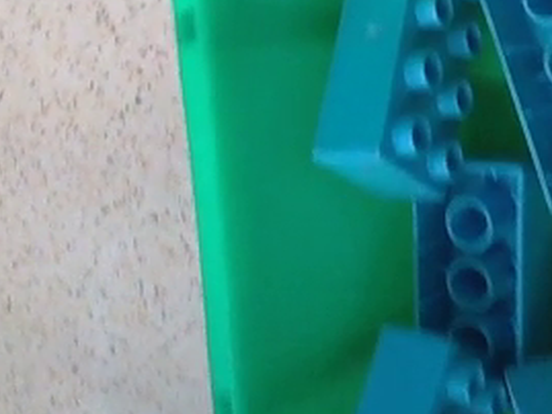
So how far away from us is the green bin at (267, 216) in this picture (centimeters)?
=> 19.0cm.
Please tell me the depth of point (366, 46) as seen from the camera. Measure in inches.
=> 7.3in.
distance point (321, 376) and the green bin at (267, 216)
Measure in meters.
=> 0.047m.
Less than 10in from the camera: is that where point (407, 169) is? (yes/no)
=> Yes.
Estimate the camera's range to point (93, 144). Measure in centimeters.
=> 34.8cm.
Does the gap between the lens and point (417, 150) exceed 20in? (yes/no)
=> No.
